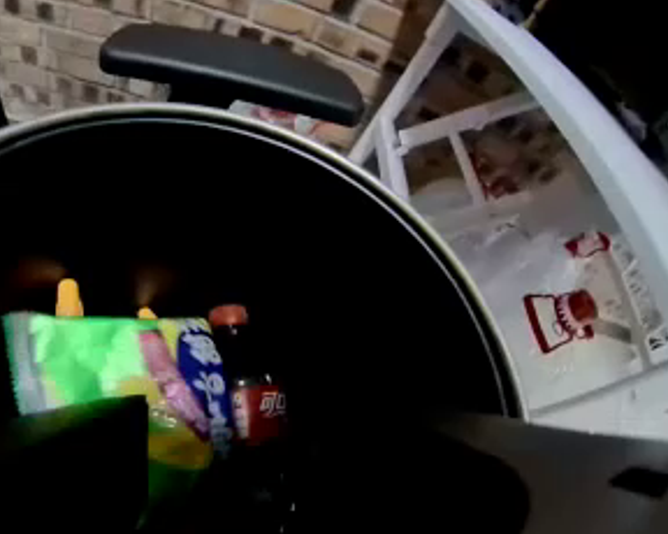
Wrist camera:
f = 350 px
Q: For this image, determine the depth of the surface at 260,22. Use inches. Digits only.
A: 20.7
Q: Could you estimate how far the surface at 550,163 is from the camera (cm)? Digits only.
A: 85.0
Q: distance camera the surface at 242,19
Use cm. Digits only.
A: 51.7
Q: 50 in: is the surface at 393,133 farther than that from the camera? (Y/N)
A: N
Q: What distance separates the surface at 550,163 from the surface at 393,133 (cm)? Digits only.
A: 55.5
